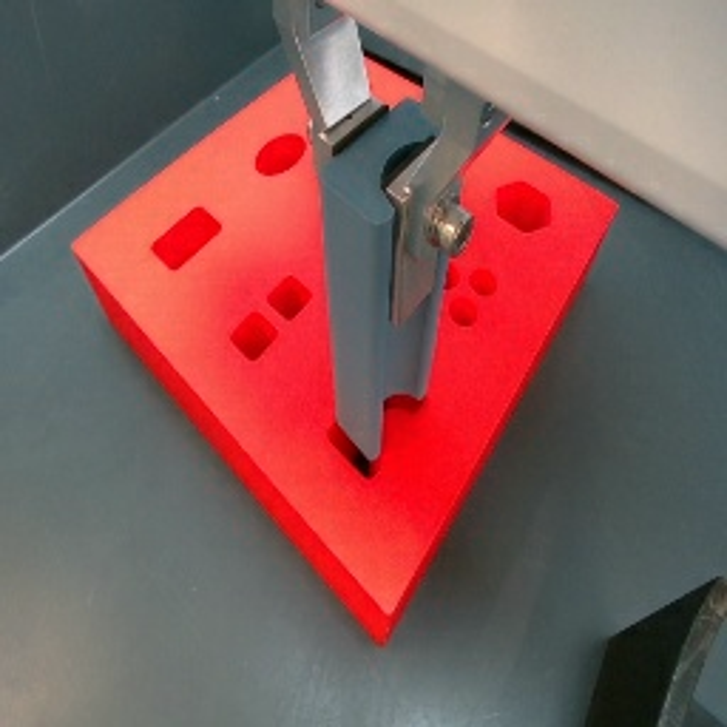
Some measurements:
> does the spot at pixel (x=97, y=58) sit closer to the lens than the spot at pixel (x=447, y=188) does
no
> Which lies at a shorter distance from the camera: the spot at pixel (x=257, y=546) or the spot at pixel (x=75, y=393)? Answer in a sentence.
It's the spot at pixel (x=257, y=546).
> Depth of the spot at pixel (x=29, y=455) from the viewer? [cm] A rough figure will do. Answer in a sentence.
It's about 24 cm away.
